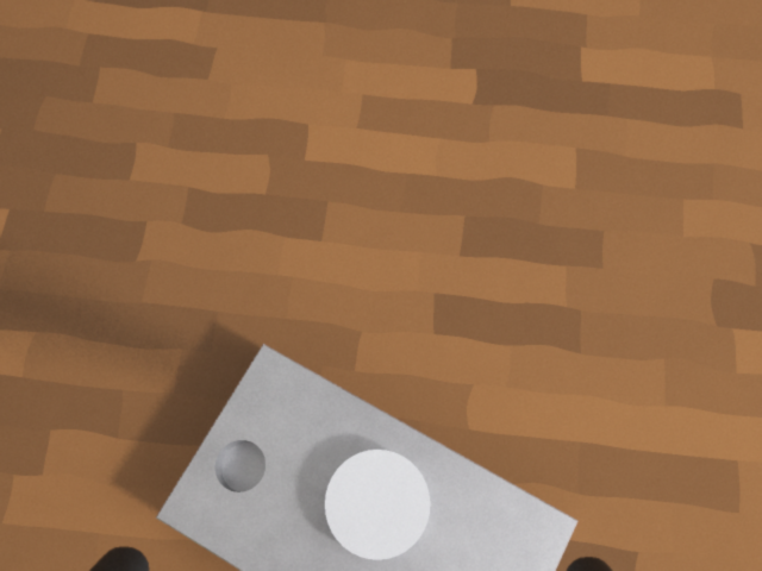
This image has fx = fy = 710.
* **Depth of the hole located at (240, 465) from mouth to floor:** 0.010 meters
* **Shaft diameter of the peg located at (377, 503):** 0.034 meters
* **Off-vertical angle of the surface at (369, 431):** 90°
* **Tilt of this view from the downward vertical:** 17°
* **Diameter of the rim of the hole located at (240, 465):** 0.017 meters
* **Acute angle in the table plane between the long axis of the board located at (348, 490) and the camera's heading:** 59°
